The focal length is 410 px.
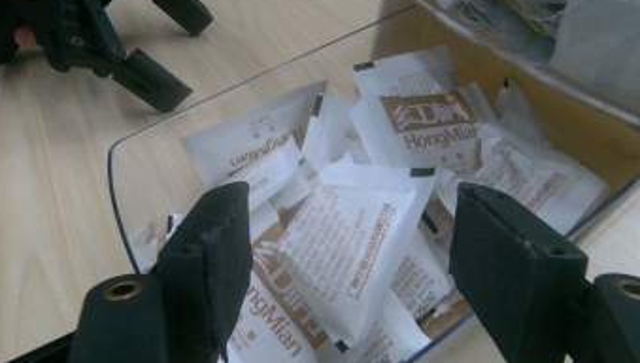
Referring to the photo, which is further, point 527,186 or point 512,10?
point 527,186

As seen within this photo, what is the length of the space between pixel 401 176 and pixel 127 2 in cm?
31.3

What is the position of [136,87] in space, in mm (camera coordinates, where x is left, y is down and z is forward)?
(109, -56, 242)

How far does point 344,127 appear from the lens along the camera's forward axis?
17.5cm

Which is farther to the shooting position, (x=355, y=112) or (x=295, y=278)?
(x=355, y=112)

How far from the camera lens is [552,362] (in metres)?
0.073

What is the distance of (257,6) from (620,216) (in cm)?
32.0

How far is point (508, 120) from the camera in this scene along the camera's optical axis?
17.4cm

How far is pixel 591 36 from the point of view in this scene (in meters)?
0.114

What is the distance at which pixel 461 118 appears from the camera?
17.7 centimetres

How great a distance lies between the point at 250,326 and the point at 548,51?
0.428 ft

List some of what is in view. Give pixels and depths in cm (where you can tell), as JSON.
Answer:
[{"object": "wooden table", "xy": [8, 212], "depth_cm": 20.1}, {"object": "clear lid", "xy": [142, 159]}, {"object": "container", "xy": [601, 142], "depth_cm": 15.0}]

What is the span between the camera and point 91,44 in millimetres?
219

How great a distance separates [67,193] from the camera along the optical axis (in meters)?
0.211

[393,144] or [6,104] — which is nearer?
[393,144]

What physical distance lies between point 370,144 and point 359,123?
10mm

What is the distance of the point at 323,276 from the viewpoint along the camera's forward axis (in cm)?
13.4

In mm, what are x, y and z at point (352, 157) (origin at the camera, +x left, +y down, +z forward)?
(-13, -10, 167)
